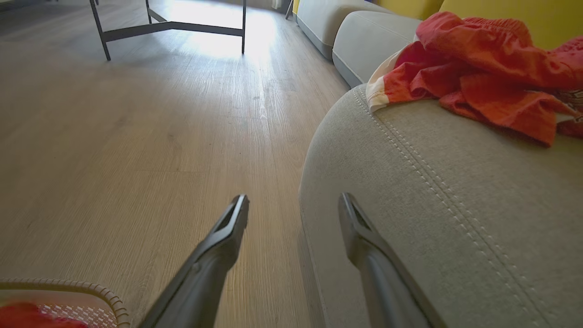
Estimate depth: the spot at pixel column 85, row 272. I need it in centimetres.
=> 37.6
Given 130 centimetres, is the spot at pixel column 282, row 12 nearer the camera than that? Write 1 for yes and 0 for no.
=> 0
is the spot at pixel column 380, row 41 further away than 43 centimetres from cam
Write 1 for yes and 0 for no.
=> 1
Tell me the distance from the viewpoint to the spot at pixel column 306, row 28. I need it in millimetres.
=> 1898
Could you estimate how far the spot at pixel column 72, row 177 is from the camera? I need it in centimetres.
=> 52.2
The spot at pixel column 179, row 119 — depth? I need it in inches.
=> 30.2
